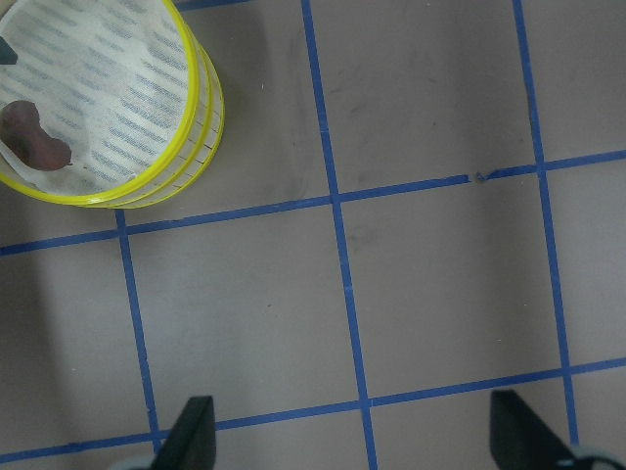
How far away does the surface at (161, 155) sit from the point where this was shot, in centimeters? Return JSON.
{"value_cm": 38.9}

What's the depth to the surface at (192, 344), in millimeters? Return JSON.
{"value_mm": 518}

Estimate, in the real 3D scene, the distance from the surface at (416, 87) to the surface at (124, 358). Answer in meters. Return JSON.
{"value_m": 0.453}

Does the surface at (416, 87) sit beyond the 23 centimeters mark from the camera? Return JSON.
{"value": true}

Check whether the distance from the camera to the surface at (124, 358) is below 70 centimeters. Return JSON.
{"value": true}

